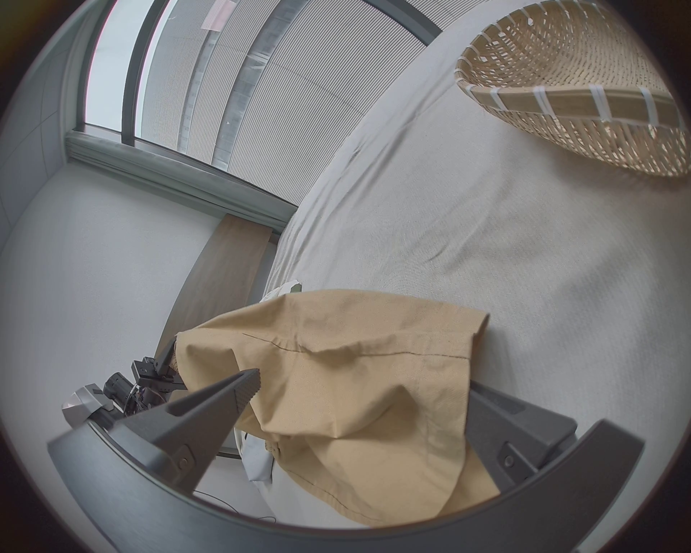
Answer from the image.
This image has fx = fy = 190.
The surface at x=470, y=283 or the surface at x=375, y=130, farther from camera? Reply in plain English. Probably the surface at x=375, y=130.
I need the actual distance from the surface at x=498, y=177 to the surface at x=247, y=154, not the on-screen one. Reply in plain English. My estimate is 55.1 inches.
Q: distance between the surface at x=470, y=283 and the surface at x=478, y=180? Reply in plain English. They're about 4.0 inches apart.
